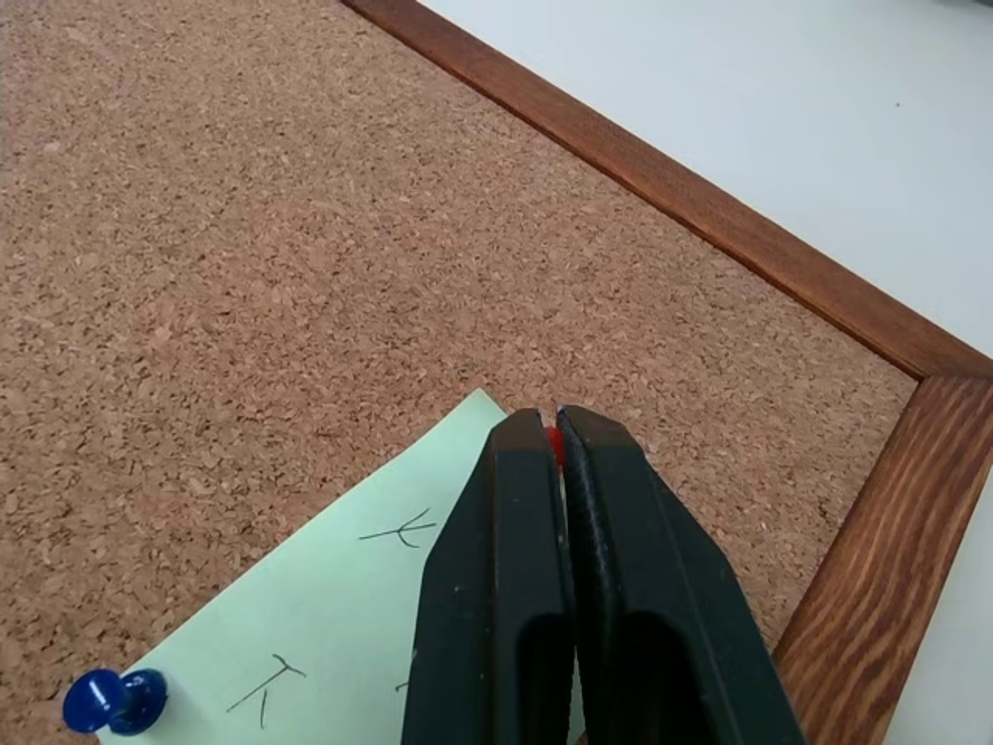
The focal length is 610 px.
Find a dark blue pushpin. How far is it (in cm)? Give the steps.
Position in the image: (126, 702)
Edges: (64, 702), (165, 702)
Size in pixels = 165 - 64 = 101 px
True size ~ 1.3 cm
Distance from the camera = focal length * true size / size in pixels = 610 * 1.3 / 101 = 7.9 cm
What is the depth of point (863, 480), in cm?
12.2
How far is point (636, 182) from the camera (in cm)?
16.1
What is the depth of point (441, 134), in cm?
16.2
